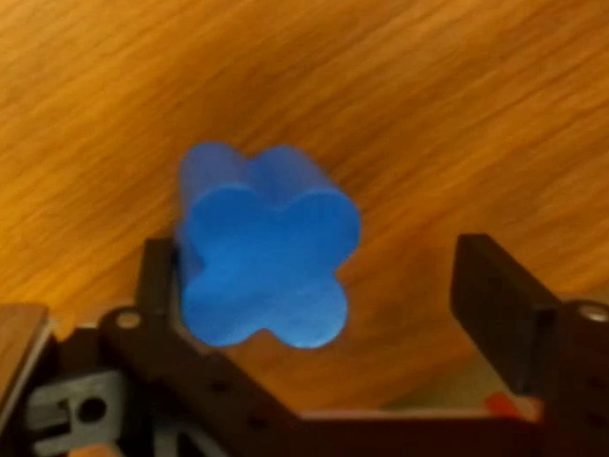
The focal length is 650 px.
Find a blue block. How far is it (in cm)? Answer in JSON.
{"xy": [268, 262], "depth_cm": 14.0}
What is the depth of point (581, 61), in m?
0.167
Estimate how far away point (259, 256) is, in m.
0.140
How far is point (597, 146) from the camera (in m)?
0.174
